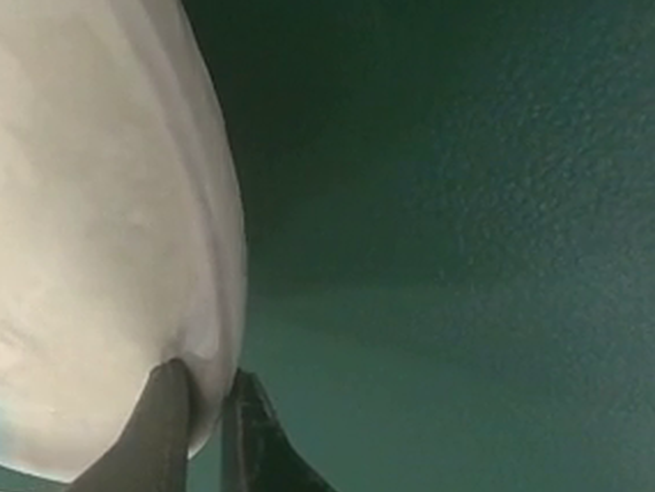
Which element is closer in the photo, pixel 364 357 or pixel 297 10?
pixel 297 10

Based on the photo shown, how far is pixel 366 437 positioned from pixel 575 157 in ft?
0.33

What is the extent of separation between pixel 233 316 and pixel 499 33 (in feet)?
0.20

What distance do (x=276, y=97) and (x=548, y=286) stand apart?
0.06m

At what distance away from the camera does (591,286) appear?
0.571ft

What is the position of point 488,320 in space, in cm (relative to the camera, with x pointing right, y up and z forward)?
(3.3, -1.6, 18.8)

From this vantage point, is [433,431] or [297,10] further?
[433,431]

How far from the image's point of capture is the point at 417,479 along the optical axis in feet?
0.76

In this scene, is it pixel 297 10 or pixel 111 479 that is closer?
pixel 111 479

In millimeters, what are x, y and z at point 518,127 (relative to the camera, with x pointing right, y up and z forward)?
(32, 20, 155)

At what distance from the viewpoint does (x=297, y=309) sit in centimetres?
20.2

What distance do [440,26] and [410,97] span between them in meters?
0.01

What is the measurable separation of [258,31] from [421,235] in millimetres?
52

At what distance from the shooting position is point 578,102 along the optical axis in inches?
5.84

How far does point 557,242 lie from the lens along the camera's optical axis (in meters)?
0.17

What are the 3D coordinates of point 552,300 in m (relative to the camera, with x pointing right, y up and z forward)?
(0.044, -0.011, 0.179)

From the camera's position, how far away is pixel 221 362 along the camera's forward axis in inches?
5.80

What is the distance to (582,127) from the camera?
0.497ft

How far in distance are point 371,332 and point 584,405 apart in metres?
0.05

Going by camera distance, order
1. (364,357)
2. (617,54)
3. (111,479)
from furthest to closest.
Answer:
(364,357)
(617,54)
(111,479)

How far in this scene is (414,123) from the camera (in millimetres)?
159

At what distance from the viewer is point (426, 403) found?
0.21 m

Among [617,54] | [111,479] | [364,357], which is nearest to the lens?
[111,479]
